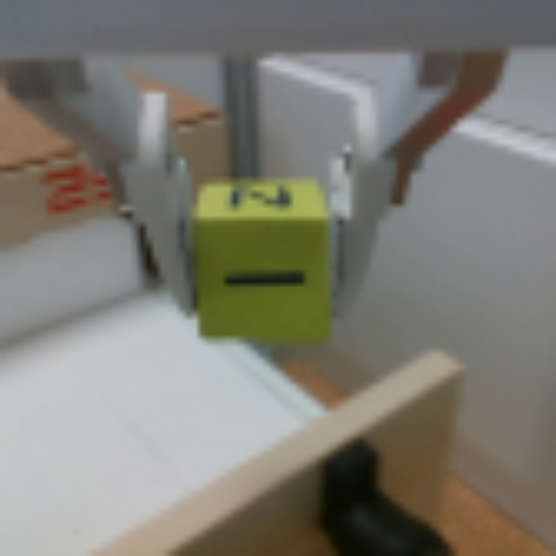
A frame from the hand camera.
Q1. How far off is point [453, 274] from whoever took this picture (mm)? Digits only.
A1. 407

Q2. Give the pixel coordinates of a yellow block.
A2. [261, 254]

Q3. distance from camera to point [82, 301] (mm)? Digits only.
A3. 416

